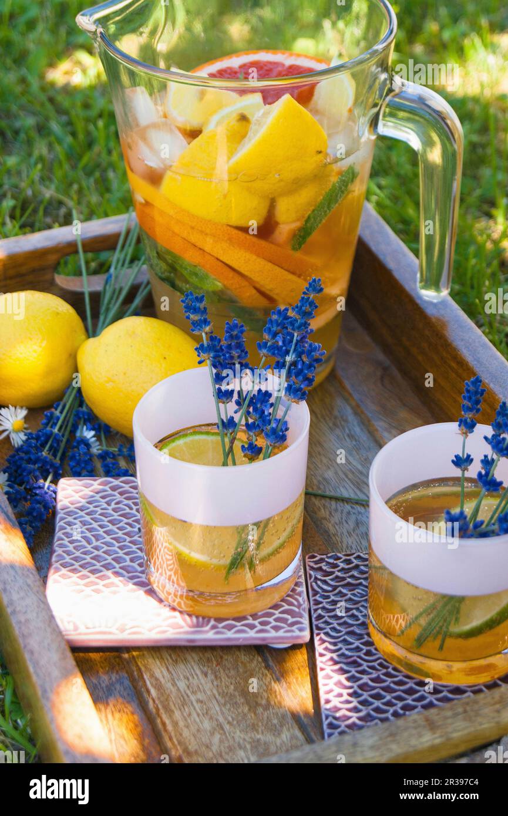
Prompt: How far would I have to move to get from the lime slice @ (223, 546) to the pink patterned coaster @ (121, 584) in a straight line? Give it in cm.
Response: 7.1 cm

Prompt: Check whether the drinking glass @ (215, 508) measures more than 10 cm from side to side. True or false?
Response: false

Prompt: Is the lemon wedge @ (213, 179) more than 8.1 cm wide, edge to edge? True or false?
Response: false

Prompt: please estimate depth for the drinking glass @ (215, 508)
Give it in cm.
Response: 66.2 cm

Prompt: How far from the camera would you say the grapefruit slice @ (266, 70) is? Give it in cm.
Response: 81.7 cm

Prompt: What is the longest measurement of the lime slice @ (223, 546)? Give it in cm.
Response: 5.2 cm

